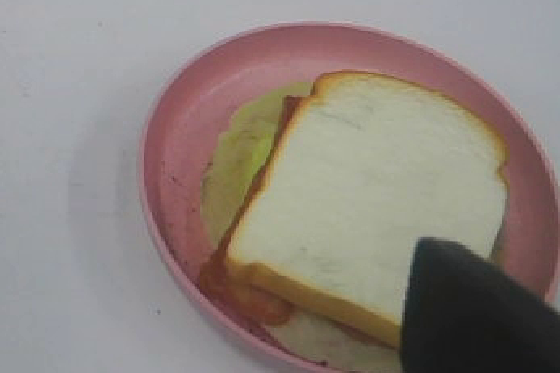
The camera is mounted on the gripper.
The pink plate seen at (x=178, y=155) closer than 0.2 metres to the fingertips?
No.
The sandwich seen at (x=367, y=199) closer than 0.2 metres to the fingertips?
No.
